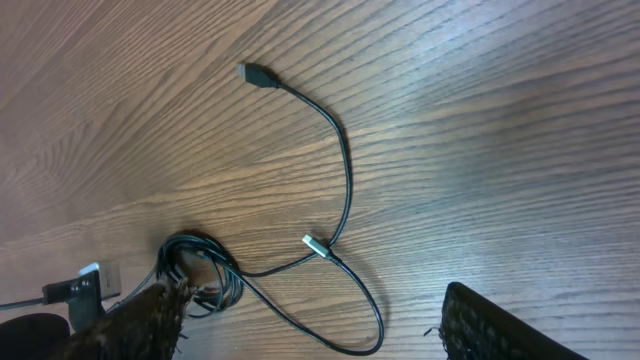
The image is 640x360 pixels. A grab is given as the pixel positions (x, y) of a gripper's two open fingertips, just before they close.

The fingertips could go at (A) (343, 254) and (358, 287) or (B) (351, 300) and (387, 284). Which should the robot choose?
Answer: B

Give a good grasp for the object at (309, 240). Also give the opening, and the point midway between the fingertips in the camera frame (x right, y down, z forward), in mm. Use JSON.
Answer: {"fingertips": [[338, 279], [364, 262]], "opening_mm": 39, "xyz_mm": [34, 92, 321]}

